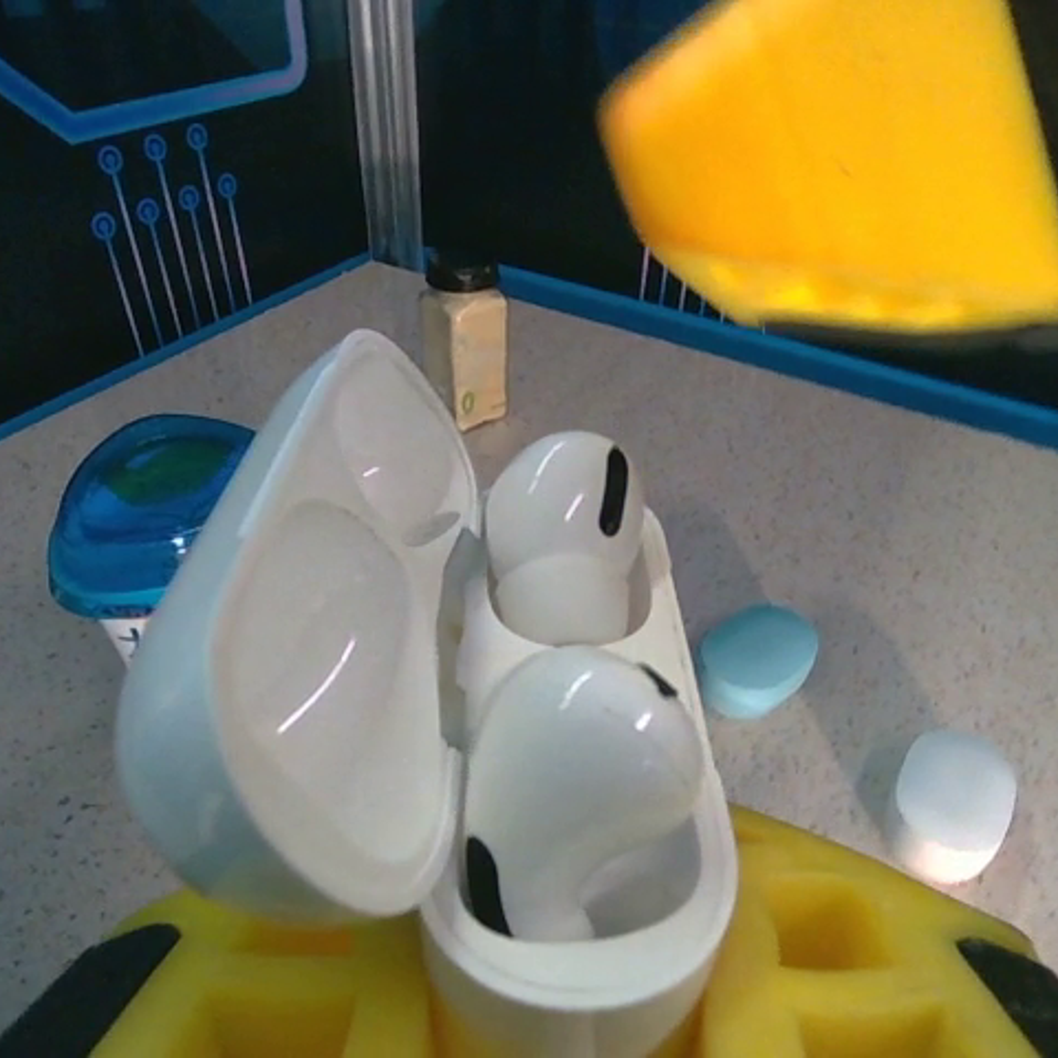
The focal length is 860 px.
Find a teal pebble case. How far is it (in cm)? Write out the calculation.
Location: (757, 660)
Edges: (729, 618), (784, 701)
Size in the image = sqrt((784 - 729)^2 + (701 - 618)^2) = 100 px
Actual size ≈ 4.3 cm
Depth = focal length * actual size / size in the image = 860 * 4.3 / 100 = 37.0 cm
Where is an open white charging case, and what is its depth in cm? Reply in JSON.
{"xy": [611, 904], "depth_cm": 5.7}
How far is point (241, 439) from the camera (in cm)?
33.3
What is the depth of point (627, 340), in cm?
66.1
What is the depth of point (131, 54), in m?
0.553
